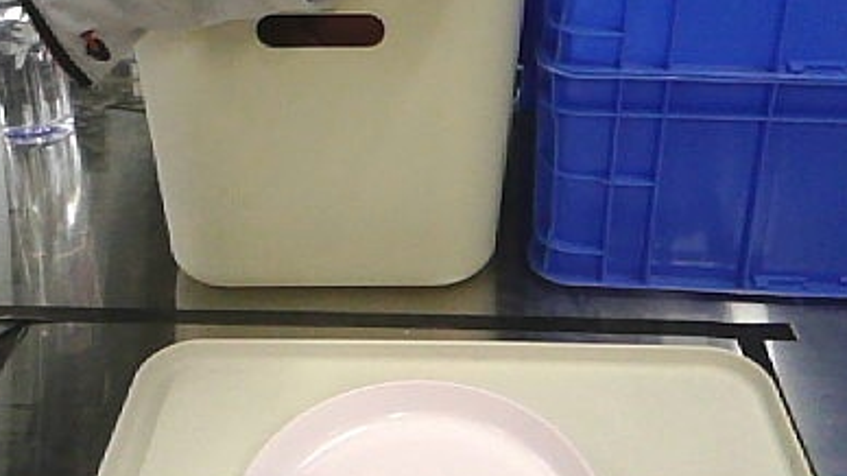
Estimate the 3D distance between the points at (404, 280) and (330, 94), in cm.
14.6
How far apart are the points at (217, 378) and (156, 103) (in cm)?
17.5
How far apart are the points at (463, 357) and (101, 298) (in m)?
0.259
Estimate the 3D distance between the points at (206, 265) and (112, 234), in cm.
12.7
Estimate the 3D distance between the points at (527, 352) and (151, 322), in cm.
25.0
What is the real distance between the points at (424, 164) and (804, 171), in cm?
24.6
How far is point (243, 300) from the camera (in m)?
0.736
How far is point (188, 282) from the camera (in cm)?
74.1
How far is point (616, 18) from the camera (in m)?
0.652
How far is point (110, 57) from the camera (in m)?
0.584
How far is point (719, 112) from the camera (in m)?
0.673
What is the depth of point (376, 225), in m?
0.704
